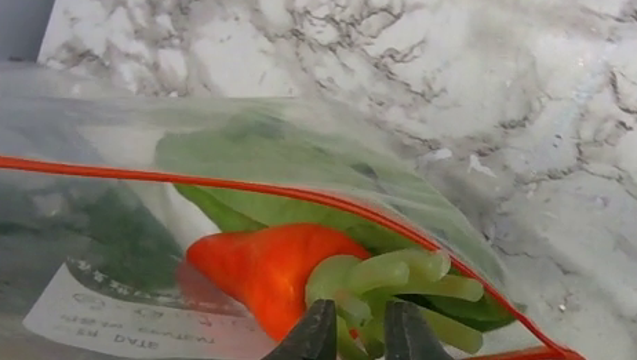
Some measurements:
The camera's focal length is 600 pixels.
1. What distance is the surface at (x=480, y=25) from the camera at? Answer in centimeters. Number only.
31.4
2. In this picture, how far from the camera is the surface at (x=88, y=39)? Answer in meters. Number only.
0.579
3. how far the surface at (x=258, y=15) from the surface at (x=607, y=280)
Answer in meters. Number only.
0.289
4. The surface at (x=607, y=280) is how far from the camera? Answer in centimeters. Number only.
25.7
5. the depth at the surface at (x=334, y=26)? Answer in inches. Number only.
15.1
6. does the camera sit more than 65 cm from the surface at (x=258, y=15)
No.
